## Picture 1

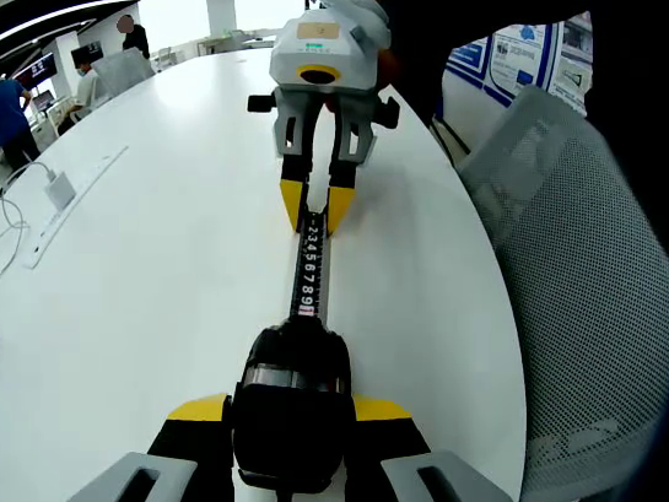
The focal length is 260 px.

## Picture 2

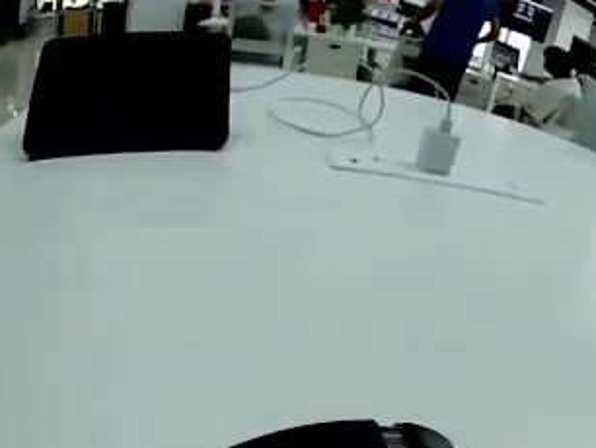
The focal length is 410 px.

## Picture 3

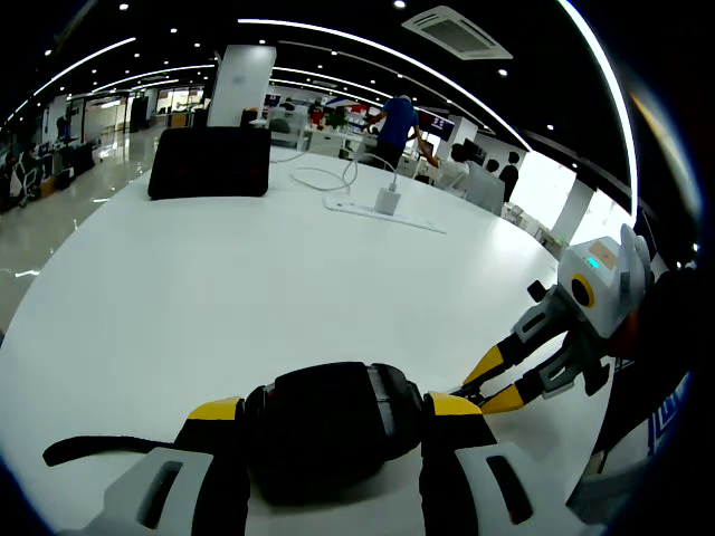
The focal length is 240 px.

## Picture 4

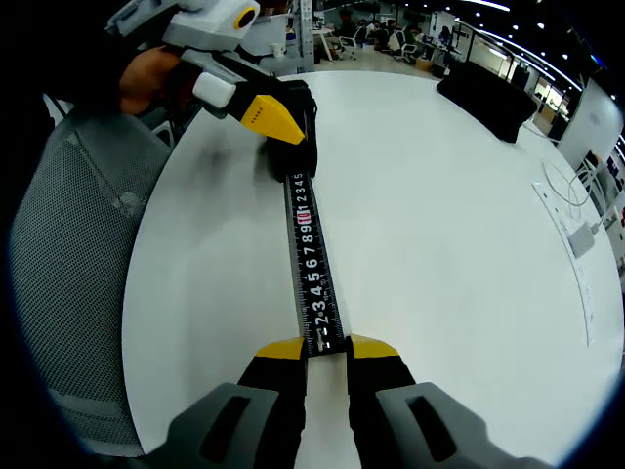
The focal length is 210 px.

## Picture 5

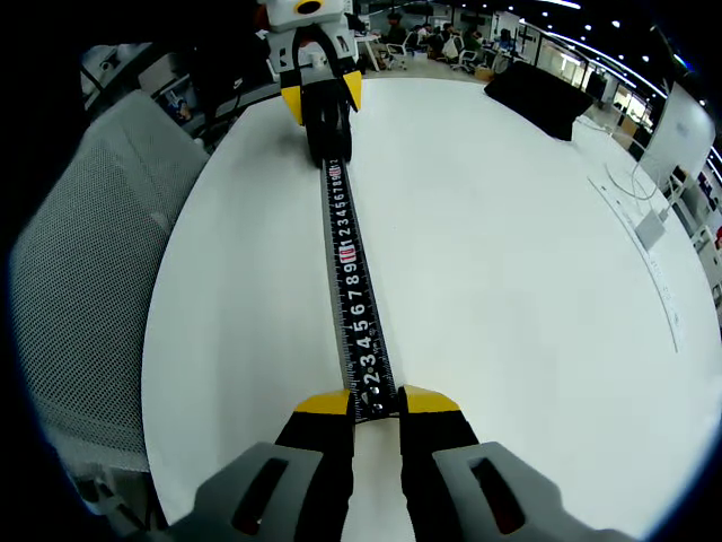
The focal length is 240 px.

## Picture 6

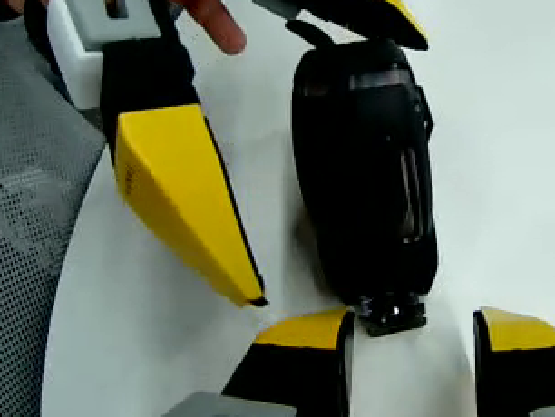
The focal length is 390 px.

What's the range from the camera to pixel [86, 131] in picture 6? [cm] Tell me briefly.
Pixel [86, 131] in picture 6 sits about 28.7 cm away.
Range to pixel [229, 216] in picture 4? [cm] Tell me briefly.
17.5 cm, roughly.
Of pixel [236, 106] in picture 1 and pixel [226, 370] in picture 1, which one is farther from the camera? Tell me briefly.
Pixel [236, 106] in picture 1.
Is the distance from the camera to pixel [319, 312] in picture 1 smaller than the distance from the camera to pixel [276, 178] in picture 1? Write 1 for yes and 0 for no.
1
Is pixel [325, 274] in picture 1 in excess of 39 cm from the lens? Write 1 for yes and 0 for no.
0
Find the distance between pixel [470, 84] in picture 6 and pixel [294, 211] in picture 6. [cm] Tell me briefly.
It's about 13.7 cm.
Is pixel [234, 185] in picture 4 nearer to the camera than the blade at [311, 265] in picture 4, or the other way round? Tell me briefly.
The blade at [311, 265] in picture 4 is in front.
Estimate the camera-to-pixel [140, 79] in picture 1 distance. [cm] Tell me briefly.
I'd estimate 98.8 cm.
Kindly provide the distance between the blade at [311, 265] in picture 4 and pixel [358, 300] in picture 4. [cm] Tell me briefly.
approx 4.0 cm
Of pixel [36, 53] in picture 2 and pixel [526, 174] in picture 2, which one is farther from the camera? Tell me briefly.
Pixel [36, 53] in picture 2 is the more distant one.
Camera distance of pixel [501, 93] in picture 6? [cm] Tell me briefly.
I'd estimate 19.9 cm.
